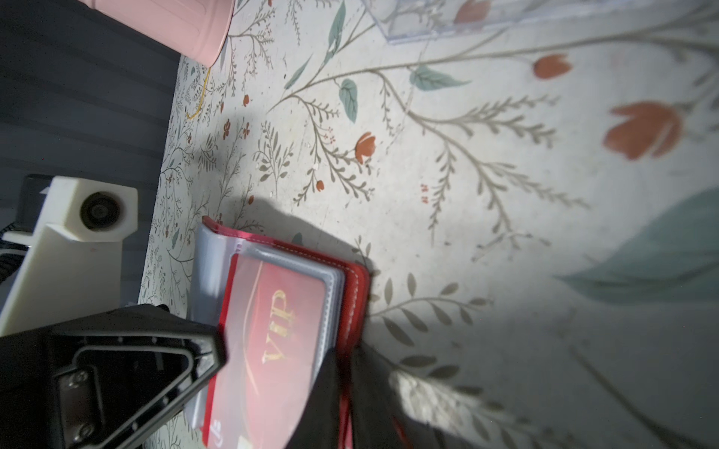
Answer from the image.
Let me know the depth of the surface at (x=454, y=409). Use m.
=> 0.072
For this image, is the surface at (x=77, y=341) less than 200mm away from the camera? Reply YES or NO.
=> YES
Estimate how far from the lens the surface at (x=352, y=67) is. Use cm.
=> 11.8
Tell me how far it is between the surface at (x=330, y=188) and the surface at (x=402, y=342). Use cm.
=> 6.8
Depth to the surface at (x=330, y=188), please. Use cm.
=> 11.9
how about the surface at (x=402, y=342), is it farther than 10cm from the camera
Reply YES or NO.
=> NO
